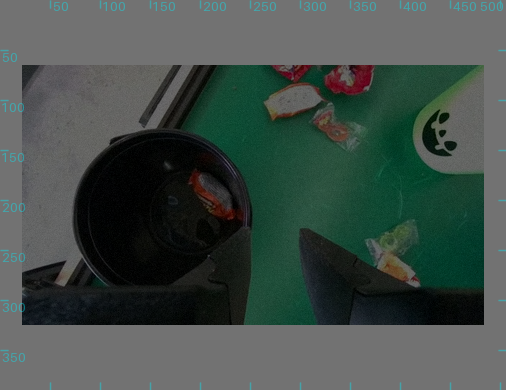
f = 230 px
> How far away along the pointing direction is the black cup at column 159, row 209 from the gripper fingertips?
Roughly 18.4 cm ahead of the tips.
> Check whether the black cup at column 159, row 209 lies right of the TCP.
no
